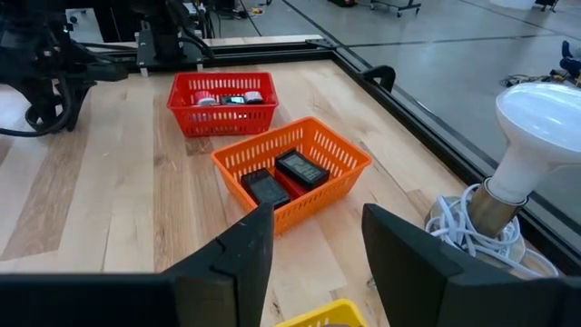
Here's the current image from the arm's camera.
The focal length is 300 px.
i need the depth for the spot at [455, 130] 214.9 cm from the camera.
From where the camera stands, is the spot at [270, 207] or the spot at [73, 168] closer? The spot at [270, 207] is nearer.
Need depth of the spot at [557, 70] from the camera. Roughly 315.9 cm.
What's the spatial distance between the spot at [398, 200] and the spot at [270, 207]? Straight line: 31.5 cm.
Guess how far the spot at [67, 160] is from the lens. The camera is 38.6 cm from the spot at [67, 160].
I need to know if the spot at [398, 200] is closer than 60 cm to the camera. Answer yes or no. Yes
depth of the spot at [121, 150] Around 41.0 cm.
